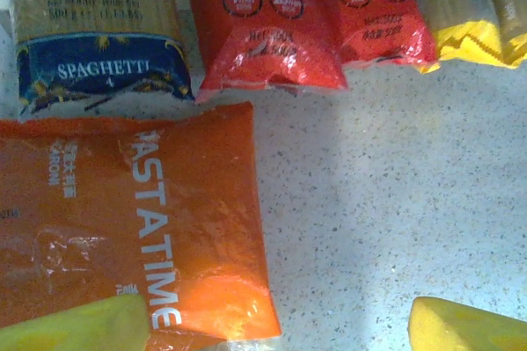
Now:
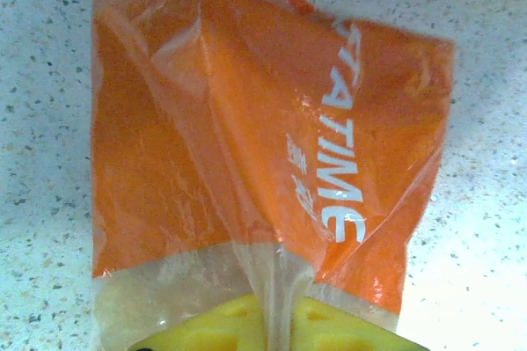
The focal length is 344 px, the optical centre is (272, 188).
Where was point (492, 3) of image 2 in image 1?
[354, 152]
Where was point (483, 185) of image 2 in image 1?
[371, 293]
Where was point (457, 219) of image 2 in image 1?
[353, 326]
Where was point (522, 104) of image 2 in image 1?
[392, 223]
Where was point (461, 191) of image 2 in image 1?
[353, 302]
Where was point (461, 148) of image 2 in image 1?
[347, 266]
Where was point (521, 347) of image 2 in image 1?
out of view
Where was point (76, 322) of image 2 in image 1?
out of view
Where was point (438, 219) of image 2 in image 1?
[337, 329]
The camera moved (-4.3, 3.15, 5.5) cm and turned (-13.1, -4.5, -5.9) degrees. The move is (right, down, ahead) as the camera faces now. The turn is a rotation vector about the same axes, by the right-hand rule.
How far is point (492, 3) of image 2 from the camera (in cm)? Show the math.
Match in image 1: (354, 152)
Lens distortion: small
Without the rotation = (354, 152) rotated by (13.1, 4.5, 5.9) degrees = (396, 78)
Shift in x = 396 - 492 = -96 px
Pixels from centre = 396 - 272 = 124 px
Depth = (focal length * move right - pixels from centre * move ahead) / shift = (344 * (-4.3) - 124 * 5.5) / (-96) = (-1479.2 - 682) / (-96) = -2161.2 / (-96) = 22.5 cm
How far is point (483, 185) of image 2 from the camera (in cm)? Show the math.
Match in image 1: (371, 293)
Lens distortion: small
Without the rotation = (371, 293) rotated by (13.1, 4.5, 5.9) degrees = (389, 224)
Shift in x = 389 - 483 = -94 px
Pixels from centre = 389 - 272 = 117 px
Depth = (focal length * move right - pixels from centre * move ahead) / shift = (344 * (-4.3) - 117 * 5.5) / (-94) = (-1479.2 - 643.5) / (-94) = -2122.7 / (-94) = 22.6 cm
